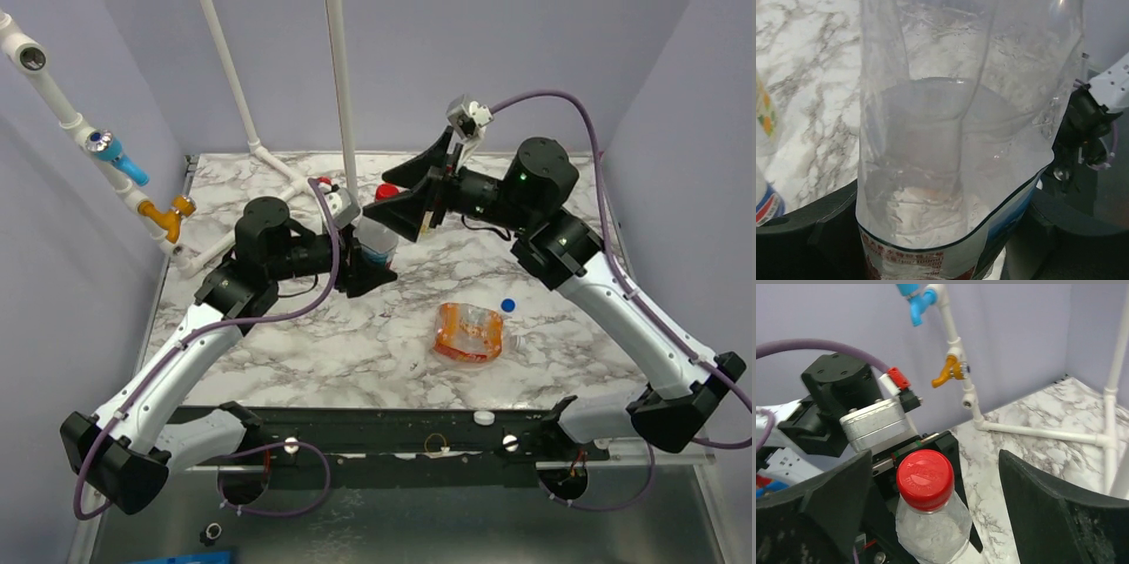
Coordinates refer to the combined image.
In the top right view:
Input: How far is the surface at column 778, row 54 away from the surface at column 1027, row 145 (millimeters)?
Output: Estimated: 624 mm.
Input: Estimate the camera's range to the surface at column 1027, row 145. Answer in millimeters.
Output: The depth is 66 mm.
Input: Checking: how far is the surface at column 778, row 54 from my camera right now (millimeters)?
Output: I'd say 560 mm.
Input: How far is the surface at column 852, row 253 from where the picture was taken (millimeters)?
Output: 93 mm.
Input: Give me the depth of the surface at column 1034, row 242. Answer in millimeters.
Output: Its depth is about 77 mm.
Input: What's the camera's distance to the surface at column 810, row 248 (millimeters)?
Output: Approximately 66 mm.
